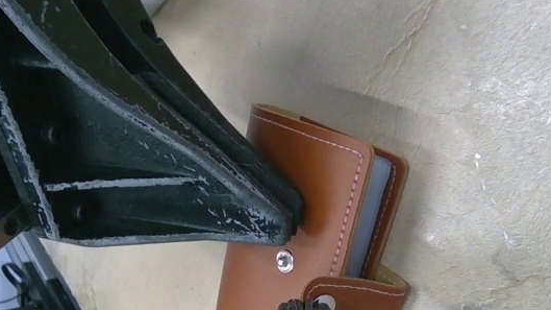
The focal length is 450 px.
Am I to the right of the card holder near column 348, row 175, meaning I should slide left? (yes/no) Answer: No.
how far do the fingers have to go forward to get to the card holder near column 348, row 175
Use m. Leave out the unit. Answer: 0.028
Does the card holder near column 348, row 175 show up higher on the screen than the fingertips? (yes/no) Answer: Yes.
